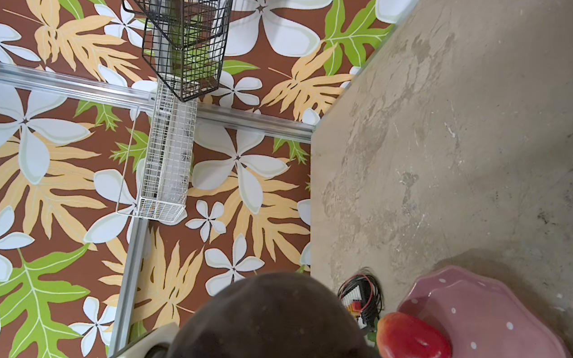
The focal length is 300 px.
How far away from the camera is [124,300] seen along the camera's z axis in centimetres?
59.1

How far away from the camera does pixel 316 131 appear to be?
31.51 inches

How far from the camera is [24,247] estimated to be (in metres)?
0.57

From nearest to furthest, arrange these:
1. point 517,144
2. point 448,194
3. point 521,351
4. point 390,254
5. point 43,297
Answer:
point 521,351
point 517,144
point 448,194
point 390,254
point 43,297

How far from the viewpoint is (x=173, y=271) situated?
66.0 cm

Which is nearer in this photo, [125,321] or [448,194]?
[448,194]

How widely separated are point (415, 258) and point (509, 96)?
19.6 centimetres

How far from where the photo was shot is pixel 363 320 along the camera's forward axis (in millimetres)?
455

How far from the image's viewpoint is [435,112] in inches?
16.44

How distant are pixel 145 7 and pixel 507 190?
551 mm

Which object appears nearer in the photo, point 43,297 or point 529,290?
point 529,290

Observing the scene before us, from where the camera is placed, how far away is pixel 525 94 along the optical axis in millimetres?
312

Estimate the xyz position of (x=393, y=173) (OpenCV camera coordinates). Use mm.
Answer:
(158, -6, 478)

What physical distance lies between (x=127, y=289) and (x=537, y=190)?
0.67 m

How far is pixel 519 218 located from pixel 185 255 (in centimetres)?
60.3

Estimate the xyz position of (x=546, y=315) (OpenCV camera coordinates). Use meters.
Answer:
(0.207, 0.104, 0.262)

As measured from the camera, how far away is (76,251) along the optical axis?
605 mm
